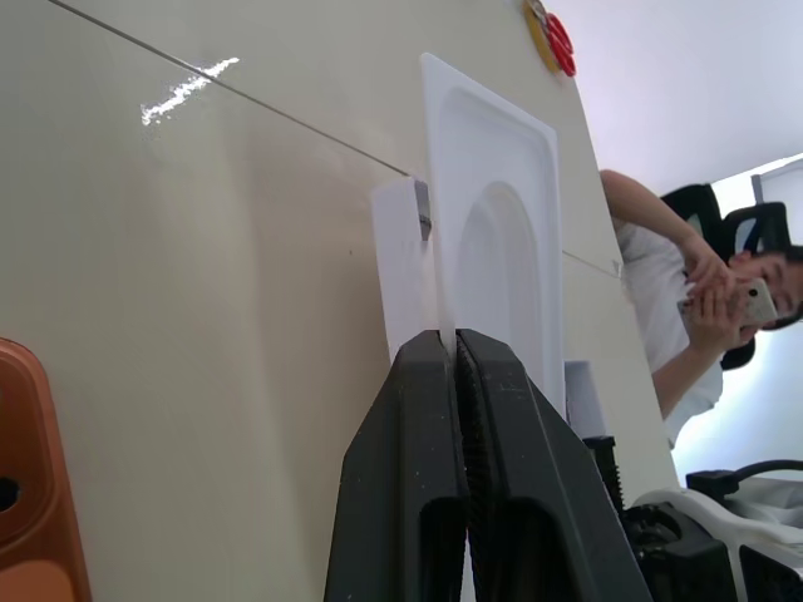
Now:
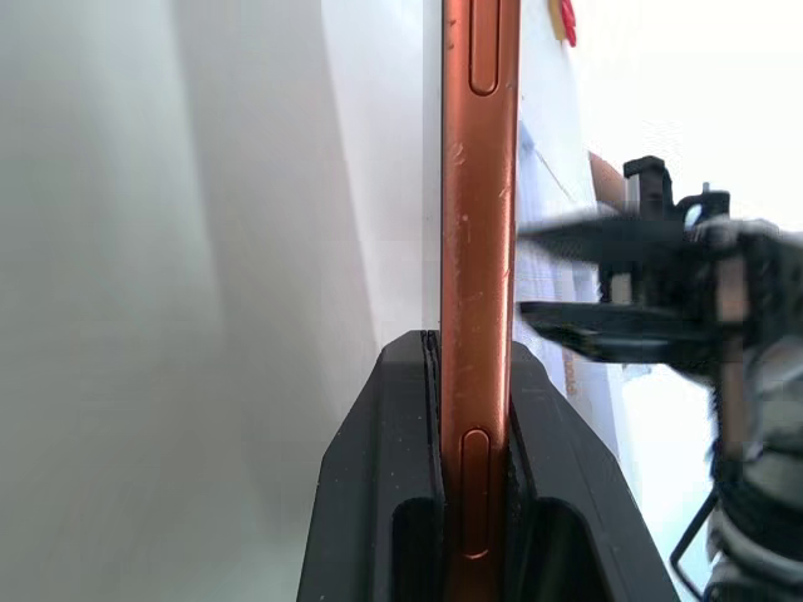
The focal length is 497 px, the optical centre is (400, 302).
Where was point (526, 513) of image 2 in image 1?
on the gripper
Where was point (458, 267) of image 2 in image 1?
moved
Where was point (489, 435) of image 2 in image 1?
moved
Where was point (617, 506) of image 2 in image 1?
on the gripper
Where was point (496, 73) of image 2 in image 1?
moved
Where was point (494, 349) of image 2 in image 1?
moved
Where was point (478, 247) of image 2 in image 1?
moved
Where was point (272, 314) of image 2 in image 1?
out of view
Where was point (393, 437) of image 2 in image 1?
on the gripper
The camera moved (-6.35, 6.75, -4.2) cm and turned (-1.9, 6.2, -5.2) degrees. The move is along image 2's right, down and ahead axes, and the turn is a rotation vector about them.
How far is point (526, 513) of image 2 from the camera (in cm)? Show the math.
Same point in image 1: it moves with the camera, so can't triangulate
Estimated depth ≈ 5.8 cm
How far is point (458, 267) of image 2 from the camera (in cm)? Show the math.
Same point in image 1: it moved, so can't triangulate
Estimated depth ≈ 6.3 cm
